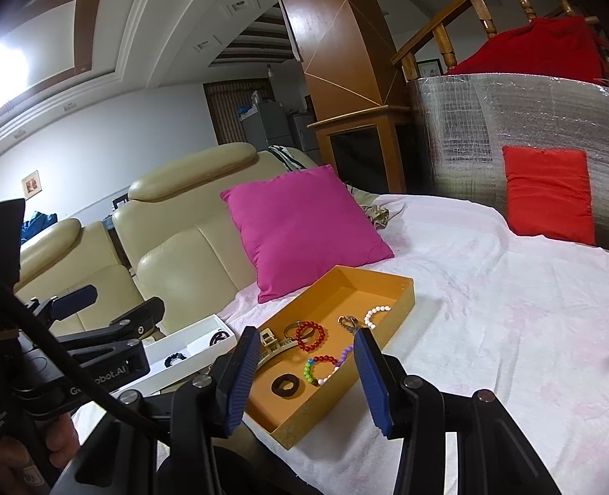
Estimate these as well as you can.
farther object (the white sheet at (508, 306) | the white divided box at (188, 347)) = the white divided box
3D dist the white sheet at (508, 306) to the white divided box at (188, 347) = 72.1 centimeters
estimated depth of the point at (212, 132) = 413.2 centimeters
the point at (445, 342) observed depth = 36.3 centimeters
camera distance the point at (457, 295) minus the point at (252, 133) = -399.1 centimeters
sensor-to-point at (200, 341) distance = 56.5 centimeters
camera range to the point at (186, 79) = 348.9 centimeters
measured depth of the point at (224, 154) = 88.6 centimeters
